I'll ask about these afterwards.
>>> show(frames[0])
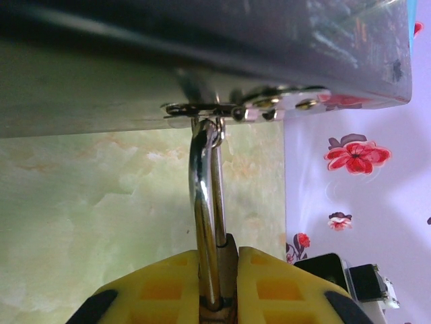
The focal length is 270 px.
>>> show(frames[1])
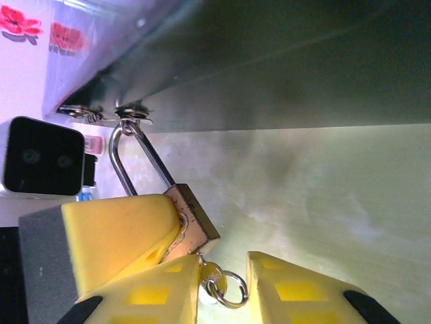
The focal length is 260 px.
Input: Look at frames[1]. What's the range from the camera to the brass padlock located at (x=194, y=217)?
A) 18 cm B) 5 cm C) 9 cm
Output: C)
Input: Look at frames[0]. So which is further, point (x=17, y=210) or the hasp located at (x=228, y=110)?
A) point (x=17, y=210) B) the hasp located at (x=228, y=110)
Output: A)
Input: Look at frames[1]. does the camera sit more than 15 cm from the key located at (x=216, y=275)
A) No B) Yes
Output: A)
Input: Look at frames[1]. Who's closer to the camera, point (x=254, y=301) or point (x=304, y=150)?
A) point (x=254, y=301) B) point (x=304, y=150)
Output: A)
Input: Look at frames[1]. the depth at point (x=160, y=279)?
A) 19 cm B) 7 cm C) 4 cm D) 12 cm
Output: B)
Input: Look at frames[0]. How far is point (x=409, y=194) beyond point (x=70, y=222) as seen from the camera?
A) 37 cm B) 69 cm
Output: A)
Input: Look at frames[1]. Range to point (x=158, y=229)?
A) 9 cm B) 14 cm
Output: A)
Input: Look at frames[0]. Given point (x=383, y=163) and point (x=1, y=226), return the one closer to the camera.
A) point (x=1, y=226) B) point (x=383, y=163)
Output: A)
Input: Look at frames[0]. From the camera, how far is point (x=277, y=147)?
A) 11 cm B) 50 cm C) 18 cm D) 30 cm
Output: B)
